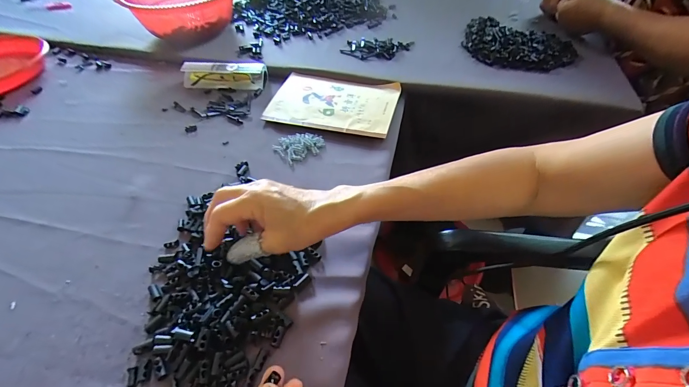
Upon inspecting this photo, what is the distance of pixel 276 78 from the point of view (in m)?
0.624

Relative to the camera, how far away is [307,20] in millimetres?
751

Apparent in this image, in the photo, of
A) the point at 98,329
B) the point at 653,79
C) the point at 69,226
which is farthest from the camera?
the point at 653,79

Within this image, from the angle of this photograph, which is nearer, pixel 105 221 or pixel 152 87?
pixel 105 221

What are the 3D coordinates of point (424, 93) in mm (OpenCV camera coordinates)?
(139, -176, 555)

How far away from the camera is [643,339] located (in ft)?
0.641

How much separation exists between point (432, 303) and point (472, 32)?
1.903ft

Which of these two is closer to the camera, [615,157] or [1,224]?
[615,157]

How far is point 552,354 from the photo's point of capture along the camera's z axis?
0.260 meters

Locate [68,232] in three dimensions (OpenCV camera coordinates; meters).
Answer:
(-0.346, 0.049, 0.397)

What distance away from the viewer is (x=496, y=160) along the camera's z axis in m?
0.321

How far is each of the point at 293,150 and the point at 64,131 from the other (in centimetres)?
40.3

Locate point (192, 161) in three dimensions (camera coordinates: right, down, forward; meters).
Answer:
(-0.228, -0.047, 0.475)

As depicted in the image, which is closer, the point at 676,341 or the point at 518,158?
the point at 676,341

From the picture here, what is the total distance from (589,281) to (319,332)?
0.238 m

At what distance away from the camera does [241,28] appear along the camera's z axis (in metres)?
0.754

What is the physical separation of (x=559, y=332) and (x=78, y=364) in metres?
0.436

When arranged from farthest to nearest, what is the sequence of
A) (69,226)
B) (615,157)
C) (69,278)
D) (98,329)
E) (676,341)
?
(69,226) → (69,278) → (98,329) → (615,157) → (676,341)

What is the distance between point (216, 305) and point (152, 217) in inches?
6.91

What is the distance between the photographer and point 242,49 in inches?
26.71

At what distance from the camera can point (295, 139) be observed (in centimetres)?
48.6

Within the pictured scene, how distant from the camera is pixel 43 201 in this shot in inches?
17.10

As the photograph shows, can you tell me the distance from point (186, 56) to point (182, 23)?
0.067 meters
